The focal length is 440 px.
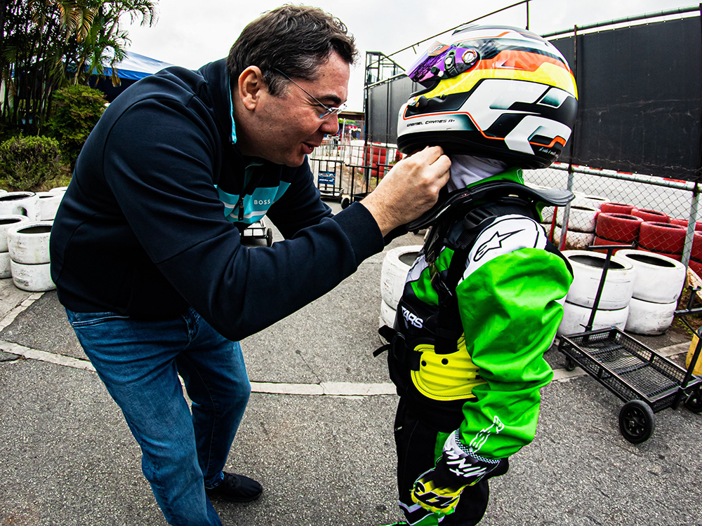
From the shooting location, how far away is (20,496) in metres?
2.24

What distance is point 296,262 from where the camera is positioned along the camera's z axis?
119cm

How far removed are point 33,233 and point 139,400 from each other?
419cm

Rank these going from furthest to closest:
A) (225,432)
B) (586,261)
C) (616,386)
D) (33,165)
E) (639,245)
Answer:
(33,165) → (639,245) → (586,261) → (616,386) → (225,432)

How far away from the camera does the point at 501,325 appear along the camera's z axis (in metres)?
1.23

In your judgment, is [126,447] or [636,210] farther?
[636,210]

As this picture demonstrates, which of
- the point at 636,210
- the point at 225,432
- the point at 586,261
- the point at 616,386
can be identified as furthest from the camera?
the point at 636,210

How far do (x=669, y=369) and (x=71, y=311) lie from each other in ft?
13.2

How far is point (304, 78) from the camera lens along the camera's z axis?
1317 millimetres

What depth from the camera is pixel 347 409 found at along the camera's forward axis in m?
3.10

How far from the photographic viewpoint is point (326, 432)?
2.86 metres

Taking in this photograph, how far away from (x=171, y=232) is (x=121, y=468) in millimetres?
1972

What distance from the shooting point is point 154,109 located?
3.96ft

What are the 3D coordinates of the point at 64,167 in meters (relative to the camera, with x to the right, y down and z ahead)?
(-7.34, -2.45, 11.35)

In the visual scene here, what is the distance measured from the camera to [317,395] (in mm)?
3256

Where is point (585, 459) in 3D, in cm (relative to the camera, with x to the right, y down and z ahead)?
(144, 121, 272)

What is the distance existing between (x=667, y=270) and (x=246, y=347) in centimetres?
400

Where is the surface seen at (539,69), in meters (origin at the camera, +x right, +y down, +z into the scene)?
(0.60, -0.62, 1.41)

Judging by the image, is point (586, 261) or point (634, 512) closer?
point (634, 512)

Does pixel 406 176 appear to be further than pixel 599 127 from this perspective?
No

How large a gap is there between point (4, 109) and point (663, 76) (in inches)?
568

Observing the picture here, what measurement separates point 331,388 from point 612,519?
1.88 metres

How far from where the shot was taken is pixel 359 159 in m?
18.4
